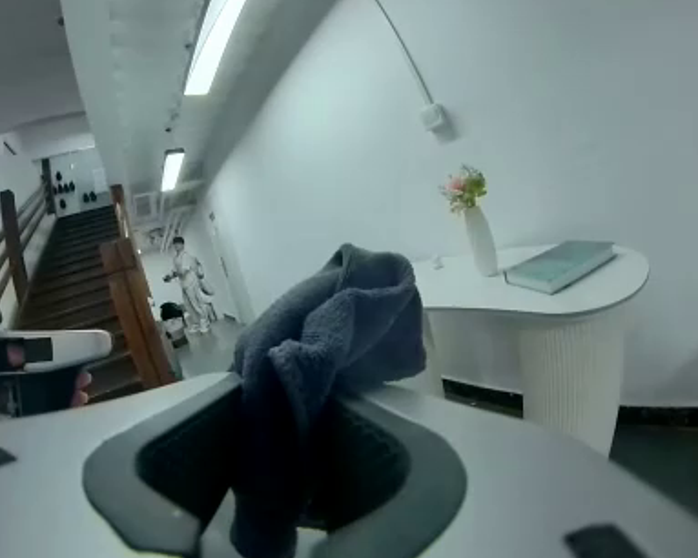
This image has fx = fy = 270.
- point [50, 387] depth from viewpoint: 13.7cm
- farther item, point [359, 192] vs point [378, 37]: point [359, 192]
- estimated depth of point [210, 365]: 264.6cm
- depth of point [133, 126]: 177.9cm
